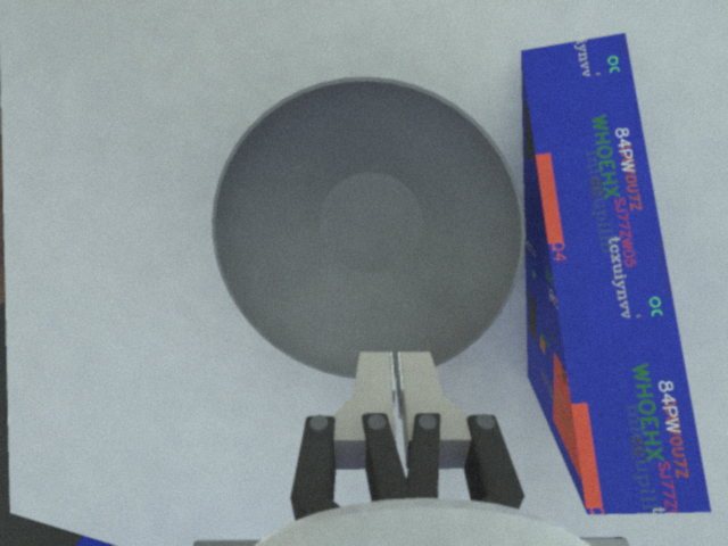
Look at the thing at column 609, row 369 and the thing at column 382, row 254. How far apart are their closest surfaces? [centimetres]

Approx. 0.9 centimetres

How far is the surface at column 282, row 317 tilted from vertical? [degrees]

Approx. 39°

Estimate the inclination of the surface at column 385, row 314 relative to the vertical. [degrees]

Approx. 51°

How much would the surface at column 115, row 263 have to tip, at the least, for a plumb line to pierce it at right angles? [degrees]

Approx. 0°

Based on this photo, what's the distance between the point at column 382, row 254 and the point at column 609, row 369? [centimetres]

Approx. 11.1 centimetres

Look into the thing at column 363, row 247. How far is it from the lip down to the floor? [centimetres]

Approx. 3.8 centimetres

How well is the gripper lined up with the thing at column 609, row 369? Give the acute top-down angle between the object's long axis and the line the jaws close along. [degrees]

Approx. 82°

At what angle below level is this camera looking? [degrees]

Approx. 68°

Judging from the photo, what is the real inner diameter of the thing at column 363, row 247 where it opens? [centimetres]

Approx. 12.8 centimetres

